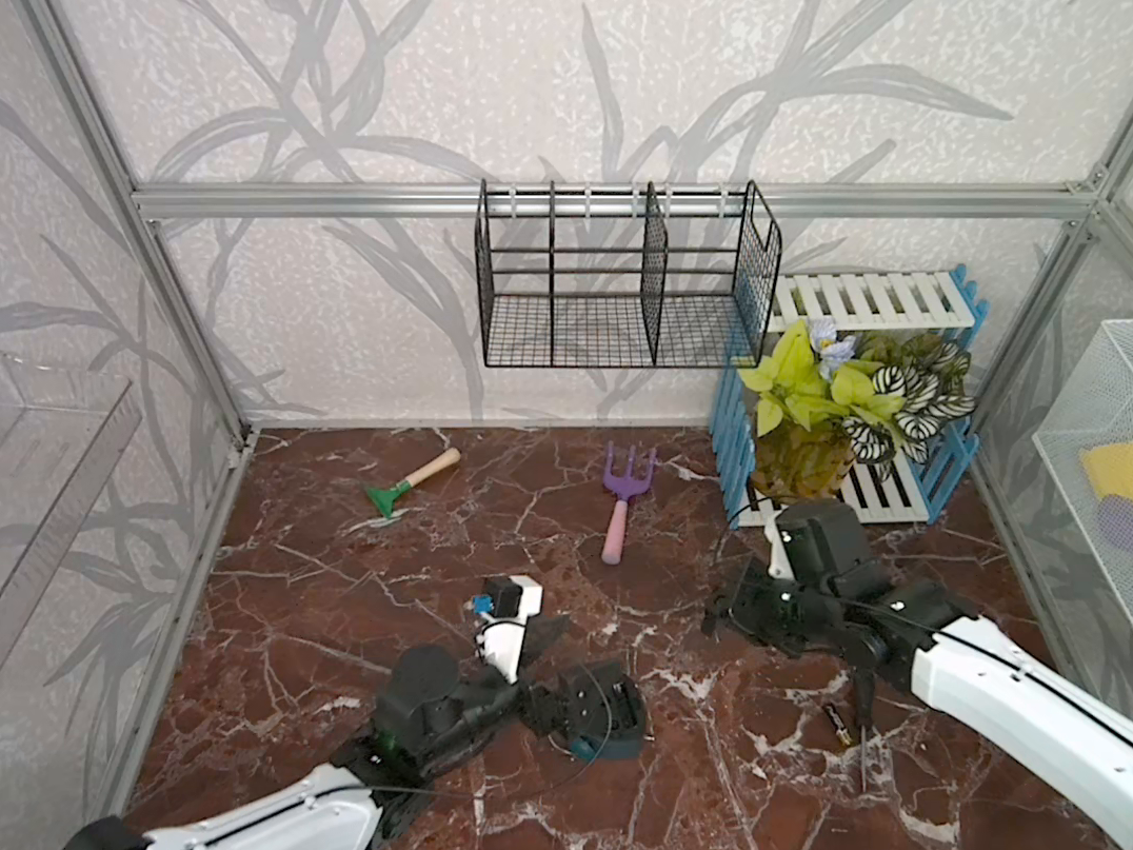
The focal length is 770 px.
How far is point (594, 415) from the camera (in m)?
1.264
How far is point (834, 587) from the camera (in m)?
0.628
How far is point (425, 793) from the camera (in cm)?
65.1
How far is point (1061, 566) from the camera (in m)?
1.072
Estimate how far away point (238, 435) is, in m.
1.245
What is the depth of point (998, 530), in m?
1.128
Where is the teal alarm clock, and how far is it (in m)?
(600, 726), 0.874 m
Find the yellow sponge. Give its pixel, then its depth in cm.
(1112, 466), 87.2 cm
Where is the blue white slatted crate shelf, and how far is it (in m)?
(886, 301), 0.990 m
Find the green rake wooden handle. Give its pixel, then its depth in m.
(389, 497), 1.143 m
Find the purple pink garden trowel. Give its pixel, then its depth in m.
(1128, 521), 0.894 m
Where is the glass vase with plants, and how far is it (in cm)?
(825, 397), 93.9 cm
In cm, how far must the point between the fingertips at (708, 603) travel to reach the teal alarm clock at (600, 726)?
18.9
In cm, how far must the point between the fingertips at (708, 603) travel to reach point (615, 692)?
16.0
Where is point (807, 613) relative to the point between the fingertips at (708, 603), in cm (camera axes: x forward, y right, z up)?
-15.6, 5.9, 1.3
